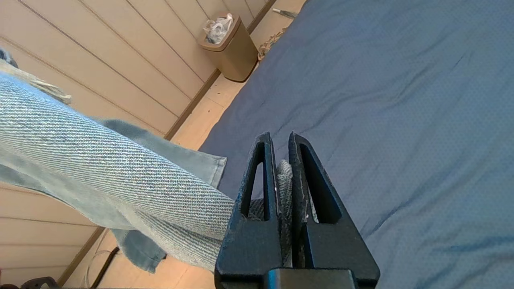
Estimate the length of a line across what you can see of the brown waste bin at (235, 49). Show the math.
Actual size ≈ 25.5 cm
Endpoints: (213, 63), (251, 39)
Apparent size = √((251 − 213)² + (63 − 39)²) = 45 px
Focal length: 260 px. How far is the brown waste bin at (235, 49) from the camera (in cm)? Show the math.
Depth = focal length × actual size ÷ apparent size = 260 × 25.5 ÷ 45 = 147.3 cm
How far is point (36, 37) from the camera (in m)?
0.902
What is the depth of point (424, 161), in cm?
47.0
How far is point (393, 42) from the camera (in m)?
0.575
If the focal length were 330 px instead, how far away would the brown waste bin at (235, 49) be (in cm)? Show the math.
Depth = focal length × actual size ÷ apparent size = 330 × 25.5 ÷ 45 = 187.0 cm
